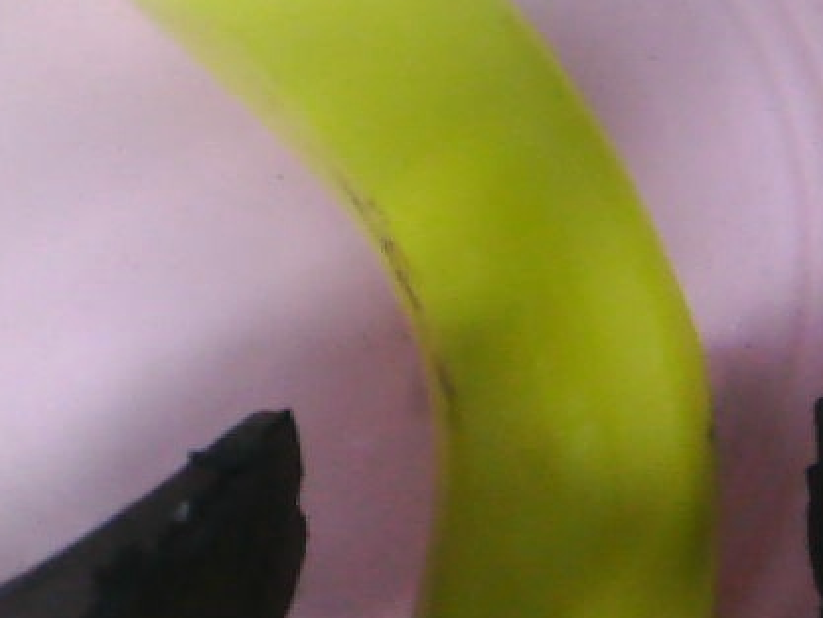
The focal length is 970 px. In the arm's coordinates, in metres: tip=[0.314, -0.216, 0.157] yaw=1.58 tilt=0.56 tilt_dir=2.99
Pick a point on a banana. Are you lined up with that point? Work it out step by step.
Banana: at (512, 324)
Going straight down, the gripper lands at: (545, 518)
Offset right in the image ≈ -0.005 m
Offset up in the image ≈ 0.024 m
Image right, in the arm's axes = (cos(yaw), sin(yaw)) = (cos(1.58), sin(1.58)) = (-0.009, 1.000)
Image up, in the arm's axes = (-sin(yaw), cos(yaw)) = (-1.000, -0.009)
Move = offset right × image right + offset up × image up = -0.005 × (-0.009, 1.000) + 0.024 × (-1.000, -0.009) = (-0.024, -0.005) m
Goal = tip + move = (0.314, -0.216) + (-0.024, -0.005) = (0.290, -0.221) m
Length of the move = √((-0.024)² + (-0.005)²) = 0.025 m
Lined up (within 0.02 m)? 0.025 ≥ 0.02, so no
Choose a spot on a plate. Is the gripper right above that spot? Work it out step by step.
Plate: at (117, 206)
Going straight down, the gripper lands at: (545, 518)
Offset right in the image ≈ -0.065 m
Offset up in the image ≈ 0.044 m
Image right, in the arm's axes = (cos(yaw), sin(yaw)) = (cos(1.58), sin(1.58)) = (-0.009, 1.000)
Image up, in the arm's axes = (-sin(yaw), cos(yaw)) = (-1.000, -0.009)
Move = offset right × image right + offset up × image up = -0.065 × (-0.009, 1.000) + 0.044 × (-1.000, -0.009) = (-0.043, -0.065) m
Goal = tip + move = (0.314, -0.216) + (-0.043, -0.065) = (0.271, -0.281) m
Length of the move = √((-0.043)² + (-0.065)²) = 0.078 m
Lined up (within 0.02 m)? 0.078 ≥ 0.02, so no
